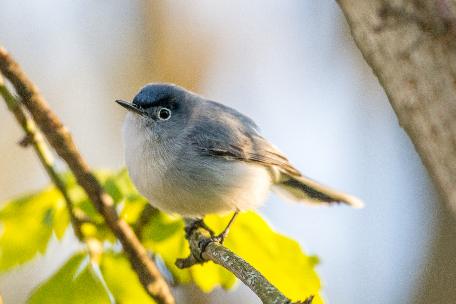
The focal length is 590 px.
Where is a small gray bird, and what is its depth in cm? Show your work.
Pixel: (207, 157)
Endpoints: (123, 126), (362, 207)
Span in the image = sqrt((362 - 123)**2 + (207 - 126)**2) = 252 px
Real span ~ 9.7 cm
Distance = focal length * real span / span in the image = 590 * 9.7 / 252 = 22.7 cm
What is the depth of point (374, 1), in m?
0.163
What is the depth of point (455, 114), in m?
0.156
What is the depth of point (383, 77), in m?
0.163
